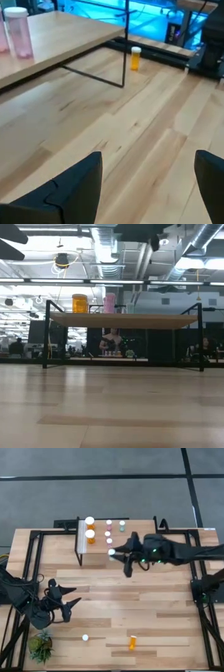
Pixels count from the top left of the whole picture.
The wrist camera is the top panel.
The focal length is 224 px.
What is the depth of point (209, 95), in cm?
57.3
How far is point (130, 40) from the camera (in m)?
0.795
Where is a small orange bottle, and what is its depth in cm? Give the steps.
Position in the image: (136, 58)
Edge pixels: (134, 70), (136, 46)
Apparent size = √((136 − 134)² + (70 − 46)²) = 24 px
Physical size ≈ 6.7 cm
Depth = focal length × physical size ÷ apparent size = 224 × 6.7 ÷ 24 = 62.5 cm
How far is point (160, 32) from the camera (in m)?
3.382
